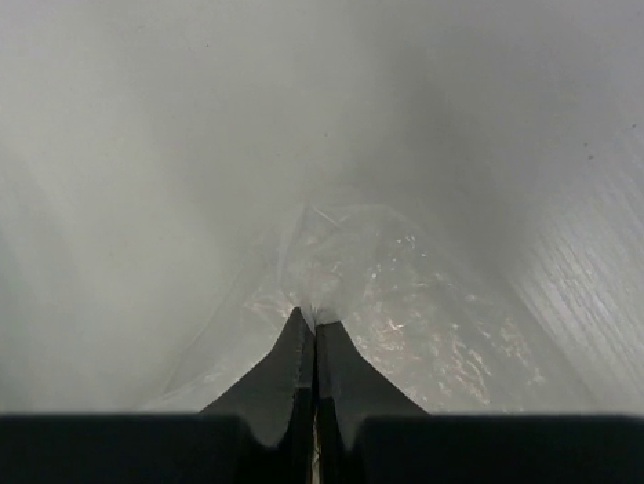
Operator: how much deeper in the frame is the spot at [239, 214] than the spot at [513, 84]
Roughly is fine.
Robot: Approx. 4 cm
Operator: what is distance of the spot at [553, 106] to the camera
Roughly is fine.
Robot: Approx. 18 cm
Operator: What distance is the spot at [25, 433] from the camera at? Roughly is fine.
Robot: Approx. 3 cm
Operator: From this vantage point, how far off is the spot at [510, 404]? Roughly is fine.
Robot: Approx. 20 cm
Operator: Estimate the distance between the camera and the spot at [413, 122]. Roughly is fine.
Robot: Approx. 20 cm
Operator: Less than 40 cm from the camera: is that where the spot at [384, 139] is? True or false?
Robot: True
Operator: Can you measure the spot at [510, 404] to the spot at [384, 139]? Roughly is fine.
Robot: Approx. 11 cm
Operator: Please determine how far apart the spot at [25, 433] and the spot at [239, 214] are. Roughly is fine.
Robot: Approx. 19 cm
